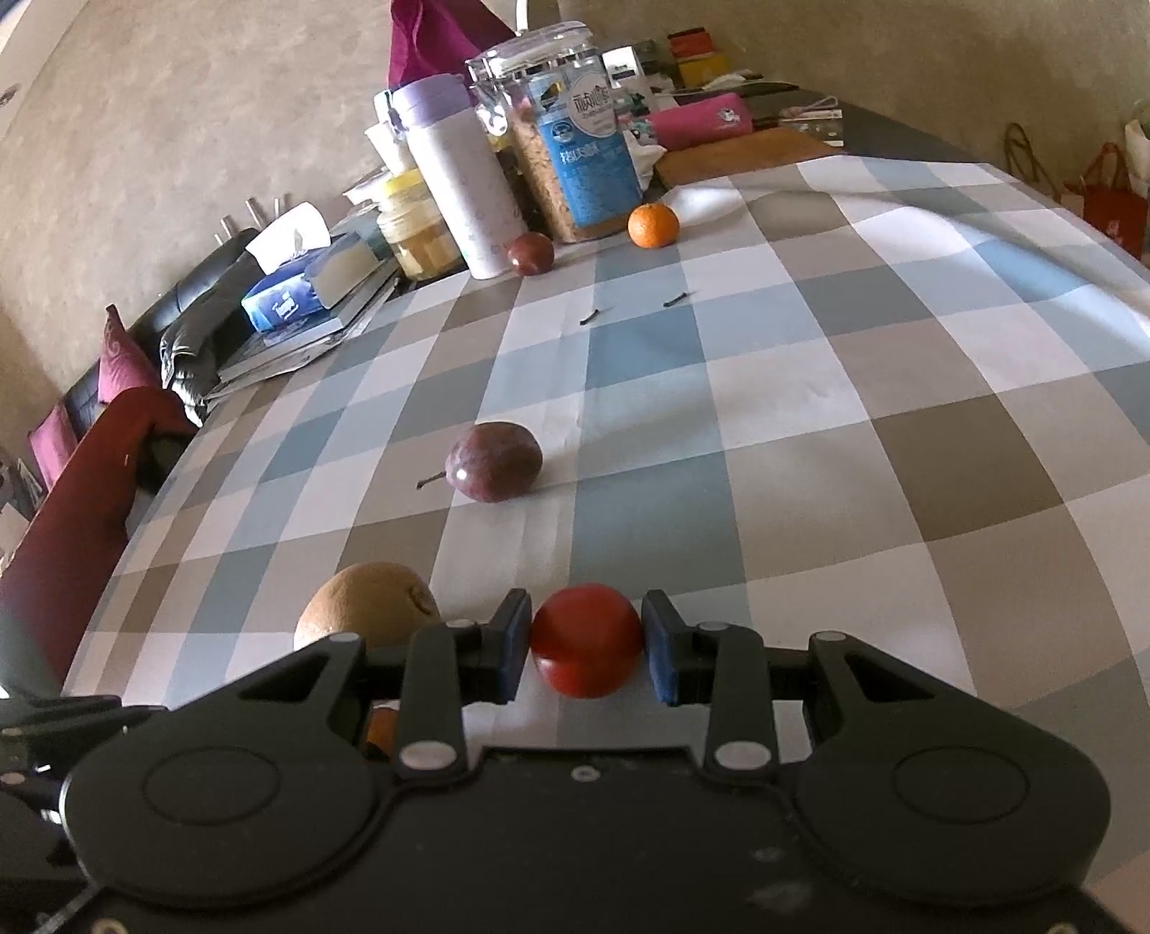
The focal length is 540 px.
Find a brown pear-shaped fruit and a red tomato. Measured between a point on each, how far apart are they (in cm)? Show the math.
Brown pear-shaped fruit: pixel (497, 458), depth ≈ 23.1 cm
Red tomato: pixel (584, 630), depth ≈ 12.8 cm
Offset in the image plane ≈ 5.9 cm
Depth offset = 23.1 − 12.8 = 10.3 cm
Total distance = √(offset in the image plane² + depth offset²) = √(5.9² + 10.3²) = 11.9 cm
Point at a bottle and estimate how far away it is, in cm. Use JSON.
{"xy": [445, 134], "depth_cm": 36.6}
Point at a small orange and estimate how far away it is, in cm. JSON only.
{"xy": [652, 225], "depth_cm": 37.1}
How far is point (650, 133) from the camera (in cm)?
54.3
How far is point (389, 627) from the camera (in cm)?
15.5
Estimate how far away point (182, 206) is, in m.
1.42
